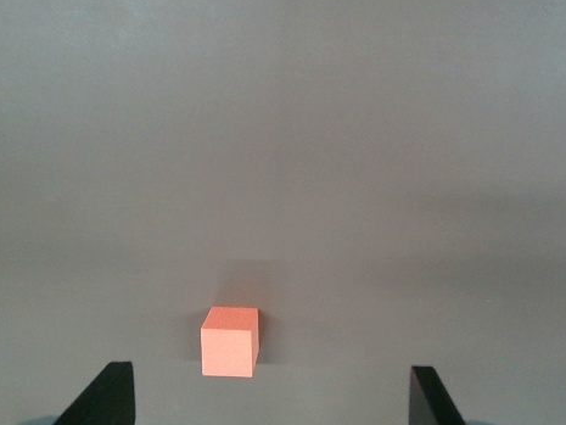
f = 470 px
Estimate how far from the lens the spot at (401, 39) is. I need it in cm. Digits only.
50.7
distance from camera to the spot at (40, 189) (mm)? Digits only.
587
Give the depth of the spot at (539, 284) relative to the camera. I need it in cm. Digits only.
57.3
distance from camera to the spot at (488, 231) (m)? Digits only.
0.560
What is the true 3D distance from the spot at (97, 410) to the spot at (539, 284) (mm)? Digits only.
581
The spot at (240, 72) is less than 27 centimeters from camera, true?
no
